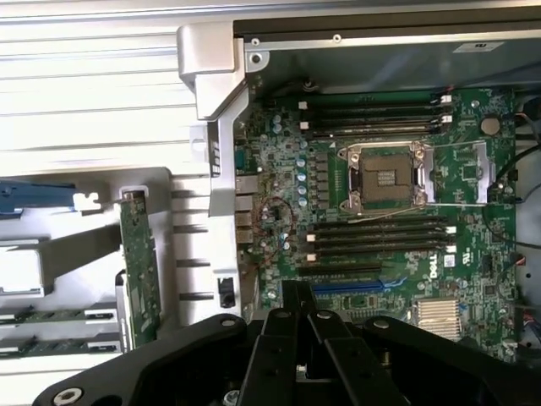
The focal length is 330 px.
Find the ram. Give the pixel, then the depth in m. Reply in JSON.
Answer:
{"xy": [51, 317], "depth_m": 0.361}

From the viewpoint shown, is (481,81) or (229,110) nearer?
(229,110)

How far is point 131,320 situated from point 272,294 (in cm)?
14.4

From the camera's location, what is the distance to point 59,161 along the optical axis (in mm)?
378

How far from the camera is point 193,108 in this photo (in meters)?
0.373

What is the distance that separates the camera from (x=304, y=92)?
0.347 m

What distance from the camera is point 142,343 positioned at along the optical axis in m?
0.323

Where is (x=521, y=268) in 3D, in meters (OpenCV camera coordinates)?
(0.284, 0.069, 0.370)

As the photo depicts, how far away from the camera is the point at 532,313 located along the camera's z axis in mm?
367

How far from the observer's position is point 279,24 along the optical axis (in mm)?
202

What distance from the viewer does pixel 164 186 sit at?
373 mm

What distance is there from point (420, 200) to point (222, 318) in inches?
12.03

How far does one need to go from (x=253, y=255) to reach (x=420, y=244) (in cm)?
18.2

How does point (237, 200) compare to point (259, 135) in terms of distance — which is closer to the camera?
point (237, 200)

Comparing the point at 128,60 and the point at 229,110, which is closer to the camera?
the point at 229,110

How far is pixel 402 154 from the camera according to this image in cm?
35.5

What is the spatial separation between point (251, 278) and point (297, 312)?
8.19 inches

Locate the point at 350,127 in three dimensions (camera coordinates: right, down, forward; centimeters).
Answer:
(8.5, -8.5, 35.3)
